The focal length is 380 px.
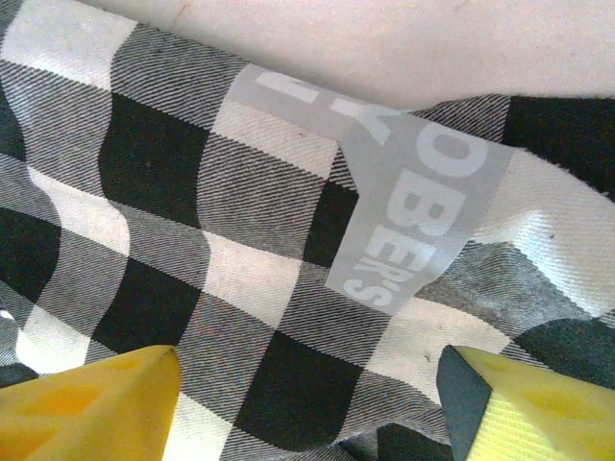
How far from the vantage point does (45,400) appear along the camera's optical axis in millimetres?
68

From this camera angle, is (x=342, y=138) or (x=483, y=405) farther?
(x=342, y=138)

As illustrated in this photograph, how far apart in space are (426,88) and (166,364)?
0.324 feet

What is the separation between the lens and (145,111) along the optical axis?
110 millimetres

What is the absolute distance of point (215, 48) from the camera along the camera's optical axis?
0.112 metres

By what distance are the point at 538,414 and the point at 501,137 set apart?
0.068 m

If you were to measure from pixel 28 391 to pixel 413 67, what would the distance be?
0.116 m

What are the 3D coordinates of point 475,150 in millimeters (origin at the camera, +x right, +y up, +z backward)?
(42, 20, -94)

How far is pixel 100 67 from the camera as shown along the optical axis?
110 mm

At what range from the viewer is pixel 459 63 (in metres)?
0.102

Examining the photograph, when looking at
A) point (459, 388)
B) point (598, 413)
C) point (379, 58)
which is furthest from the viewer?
point (379, 58)

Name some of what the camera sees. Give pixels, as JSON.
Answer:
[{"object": "grey band", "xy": [423, 212]}]

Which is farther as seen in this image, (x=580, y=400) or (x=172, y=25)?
(x=172, y=25)

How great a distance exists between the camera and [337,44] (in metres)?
0.108

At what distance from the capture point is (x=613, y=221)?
0.281ft

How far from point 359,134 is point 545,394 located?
0.226 feet

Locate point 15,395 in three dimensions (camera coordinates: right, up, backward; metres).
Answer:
(-0.051, -0.029, -0.066)

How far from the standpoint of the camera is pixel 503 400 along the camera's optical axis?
0.066 metres
